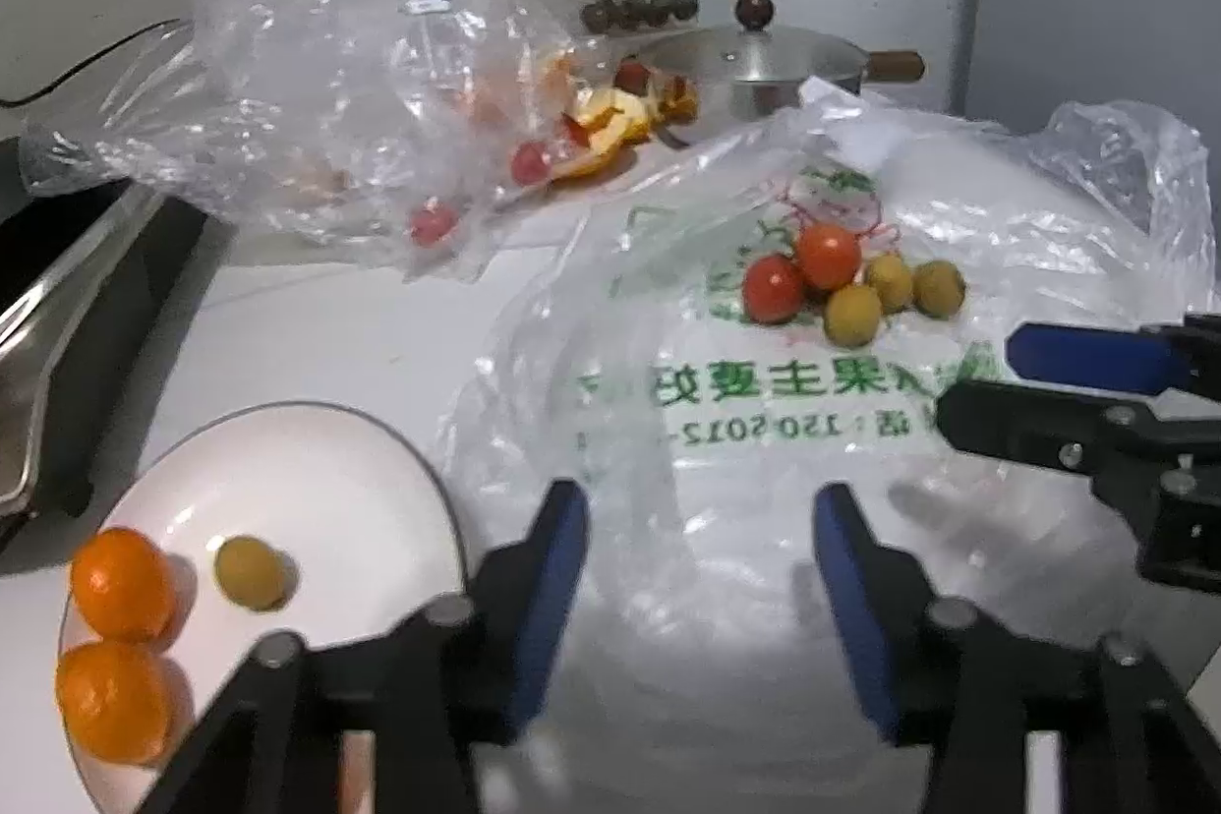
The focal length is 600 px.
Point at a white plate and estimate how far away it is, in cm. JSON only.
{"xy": [319, 483], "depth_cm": 18.4}
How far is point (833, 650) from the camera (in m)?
0.155
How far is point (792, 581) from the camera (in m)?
0.174
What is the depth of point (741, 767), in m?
0.130
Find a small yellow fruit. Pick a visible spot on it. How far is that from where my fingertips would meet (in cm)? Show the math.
Where the fingertips would meet: at (694, 504), depth: about 13.1 cm
Small yellow fruit: at (854, 310), depth: about 24.4 cm
Forward = object depth - fingertip depth = 24.4 - 13.1 = 11.3 cm
Right of the fingertips: about 6.6 cm
Down from the fingertips: about -5.0 cm
Distance = sqrt(forward^2 + right^2 + down^2) = sqrt(11.3^2 + 6.6^2 + (-5.0)^2) = 14.0 cm
